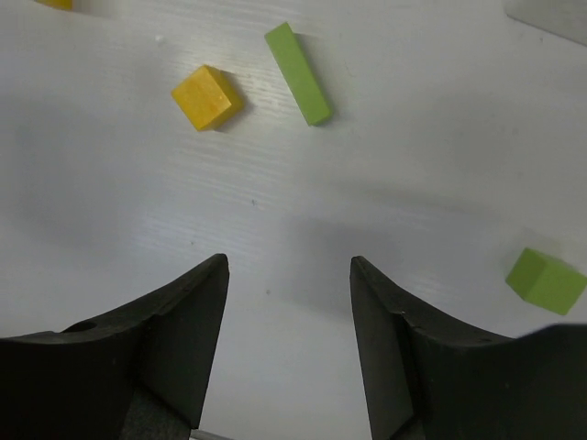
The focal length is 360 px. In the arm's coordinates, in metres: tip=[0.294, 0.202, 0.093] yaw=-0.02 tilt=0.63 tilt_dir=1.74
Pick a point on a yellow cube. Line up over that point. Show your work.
Yellow cube: pixel (208, 100)
Where the gripper would land: (310, 217)
Gap right in the image ≈ -0.051 m
Gap up in the image ≈ 0.068 m
Image right, in the arm's axes = (cos(yaw), sin(yaw)) = (cos(-0.02), sin(-0.02)) = (1.000, -0.020)
Image up, in the arm's axes = (-sin(yaw), cos(yaw)) = (0.020, 1.000)
Move = gap right · image right + gap up · image up = -0.051 · (1.000, -0.020) + 0.068 · (0.020, 1.000) = (-0.050, 0.069) m
New position = tip + move = (0.294, 0.202) + (-0.050, 0.069) = (0.244, 0.271) m
Distance to move = √((-0.050)² + 0.069²) = 0.085 m
Lined up before the move (within 0.02 m)? 0.085 ≥ 0.02, so no
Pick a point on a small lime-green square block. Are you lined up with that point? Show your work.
Small lime-green square block: pixel (545, 281)
Where the gripper would land: (310, 217)
Gap right in the image ≈ 0.132 m
Gap up in the image ≈ -0.027 m
Image right, in the arm's axes = (cos(yaw), sin(yaw)) = (cos(-0.02), sin(-0.02)) = (1.000, -0.020)
Image up, in the arm's axes = (-sin(yaw), cos(yaw)) = (0.020, 1.000)
Move = gap right · image right + gap up · image up = 0.132 · (1.000, -0.020) + (-0.027) · (0.020, 1.000) = (0.131, -0.030) m
New position = tip + move = (0.294, 0.202) + (0.131, -0.030) = (0.425, 0.172) m
Distance to move = √(0.131² + (-0.030)²) = 0.134 m
Lined up (within 0.02 m)? 0.134 ≥ 0.02, so no
